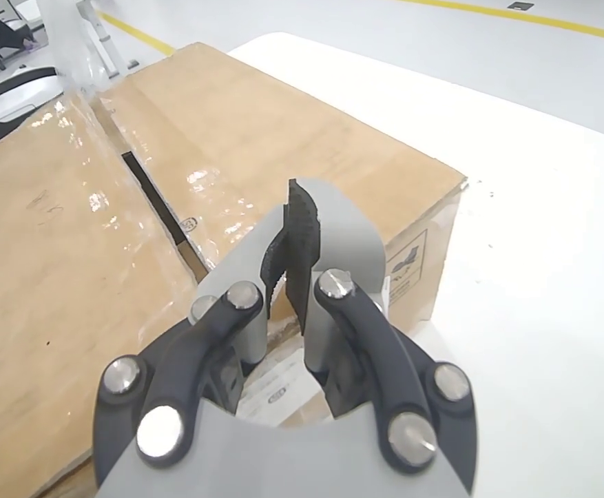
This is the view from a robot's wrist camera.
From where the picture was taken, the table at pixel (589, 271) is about 27.5 cm away.
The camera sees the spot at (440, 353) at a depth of 26.3 cm.
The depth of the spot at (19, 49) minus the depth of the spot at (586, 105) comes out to 191.2 cm.
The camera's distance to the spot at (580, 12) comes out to 164.0 cm.
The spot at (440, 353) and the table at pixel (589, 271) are 15.0 cm apart.
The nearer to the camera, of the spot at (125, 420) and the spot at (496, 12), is the spot at (125, 420).
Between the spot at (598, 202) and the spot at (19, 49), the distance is 491.0 cm.
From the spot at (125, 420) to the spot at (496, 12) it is 255.0 cm.
